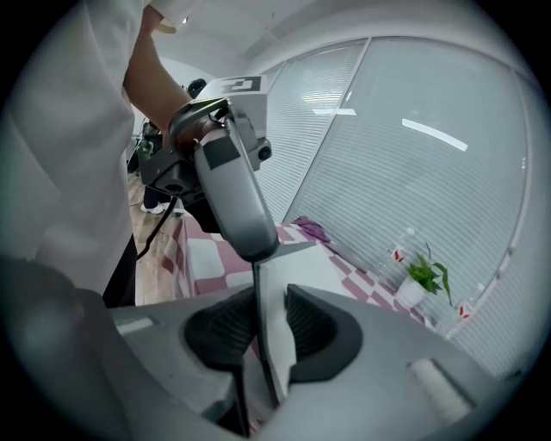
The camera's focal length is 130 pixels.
depth at point (205, 265) = 18.5 cm
depth offset point (331, 177) relative to point (208, 278) = 49.5 cm
point (261, 205) camera range = 6.2 cm
depth excess of point (334, 197) over point (164, 174) = 55.2 cm
point (260, 146) range from camera = 13.5 cm
